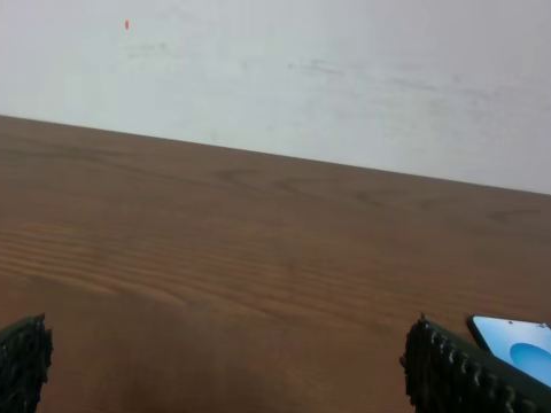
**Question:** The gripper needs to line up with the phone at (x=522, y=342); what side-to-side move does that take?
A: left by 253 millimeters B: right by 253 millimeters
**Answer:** B

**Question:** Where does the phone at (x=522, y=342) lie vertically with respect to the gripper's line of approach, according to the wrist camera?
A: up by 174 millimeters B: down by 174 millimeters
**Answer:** B

